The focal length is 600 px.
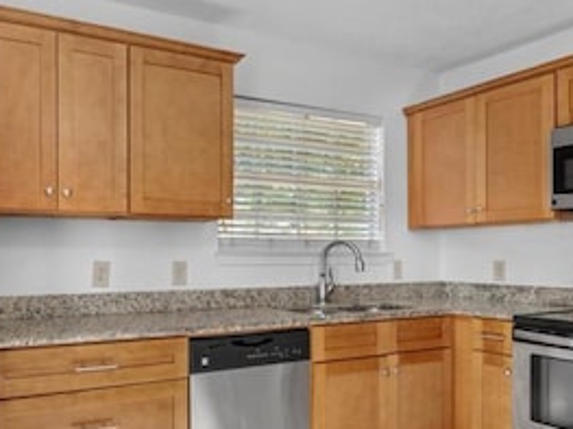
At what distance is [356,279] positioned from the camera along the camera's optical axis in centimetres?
389

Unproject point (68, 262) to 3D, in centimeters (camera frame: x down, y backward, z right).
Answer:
(24, -281, -107)

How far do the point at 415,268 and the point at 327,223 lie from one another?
78 centimetres

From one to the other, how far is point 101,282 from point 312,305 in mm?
1297

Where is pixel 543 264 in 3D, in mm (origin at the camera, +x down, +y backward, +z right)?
(310, -3690, 1475)

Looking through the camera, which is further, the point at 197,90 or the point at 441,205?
the point at 441,205

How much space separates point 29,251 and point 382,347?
1816 millimetres

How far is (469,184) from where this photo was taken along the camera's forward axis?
3.76 meters

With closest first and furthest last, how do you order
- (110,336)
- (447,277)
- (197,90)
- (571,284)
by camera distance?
(110,336) < (197,90) < (571,284) < (447,277)

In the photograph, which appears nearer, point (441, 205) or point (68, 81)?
point (68, 81)

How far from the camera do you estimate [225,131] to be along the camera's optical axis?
2.99 m

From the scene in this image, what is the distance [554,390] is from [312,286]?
4.53 ft

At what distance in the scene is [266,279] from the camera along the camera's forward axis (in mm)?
3490

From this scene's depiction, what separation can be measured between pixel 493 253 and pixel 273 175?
4.98 feet

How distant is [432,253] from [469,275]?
0.29m

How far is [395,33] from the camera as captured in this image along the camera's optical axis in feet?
12.0

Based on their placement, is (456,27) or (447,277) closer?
(456,27)

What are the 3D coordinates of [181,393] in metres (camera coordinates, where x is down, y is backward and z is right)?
(0.76, -2.46, -0.45)

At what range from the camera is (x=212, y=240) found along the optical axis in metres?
3.30

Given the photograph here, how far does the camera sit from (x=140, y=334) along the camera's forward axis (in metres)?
2.34

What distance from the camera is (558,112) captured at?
11.0 feet

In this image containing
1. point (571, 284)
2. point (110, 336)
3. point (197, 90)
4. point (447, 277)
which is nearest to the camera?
point (110, 336)

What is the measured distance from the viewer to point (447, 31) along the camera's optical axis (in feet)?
12.0
